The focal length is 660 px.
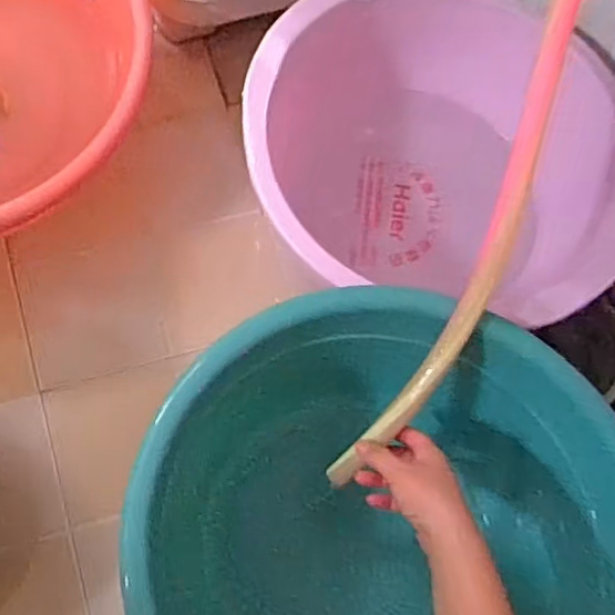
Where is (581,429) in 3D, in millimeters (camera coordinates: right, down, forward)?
(231, 108, 613)

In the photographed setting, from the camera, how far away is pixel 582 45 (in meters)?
0.764

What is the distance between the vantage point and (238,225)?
0.822 meters

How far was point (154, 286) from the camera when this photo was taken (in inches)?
32.34

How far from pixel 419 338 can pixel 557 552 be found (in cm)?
24.9

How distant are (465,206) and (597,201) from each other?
0.144 meters

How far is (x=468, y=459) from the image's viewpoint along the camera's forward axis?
72.7cm

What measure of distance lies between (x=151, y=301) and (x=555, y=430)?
470mm

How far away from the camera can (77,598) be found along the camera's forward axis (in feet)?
2.062

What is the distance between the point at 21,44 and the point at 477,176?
56.2 cm

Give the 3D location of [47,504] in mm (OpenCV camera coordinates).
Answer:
(-272, 206, 647)

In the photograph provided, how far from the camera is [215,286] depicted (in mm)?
808

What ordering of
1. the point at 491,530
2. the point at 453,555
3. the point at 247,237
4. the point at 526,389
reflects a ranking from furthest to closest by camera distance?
the point at 247,237, the point at 491,530, the point at 526,389, the point at 453,555

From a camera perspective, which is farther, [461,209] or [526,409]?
[461,209]

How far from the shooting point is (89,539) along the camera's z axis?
0.648 m

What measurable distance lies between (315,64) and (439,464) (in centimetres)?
48.4

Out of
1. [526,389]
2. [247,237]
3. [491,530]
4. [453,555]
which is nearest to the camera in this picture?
[453,555]

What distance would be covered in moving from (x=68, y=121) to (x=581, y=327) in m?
0.670

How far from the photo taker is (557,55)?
0.554m

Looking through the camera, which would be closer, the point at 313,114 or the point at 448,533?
the point at 448,533

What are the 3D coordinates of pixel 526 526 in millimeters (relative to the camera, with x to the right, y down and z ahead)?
(210, 218, 681)

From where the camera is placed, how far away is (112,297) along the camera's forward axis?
0.819 m

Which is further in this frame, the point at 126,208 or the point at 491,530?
the point at 126,208
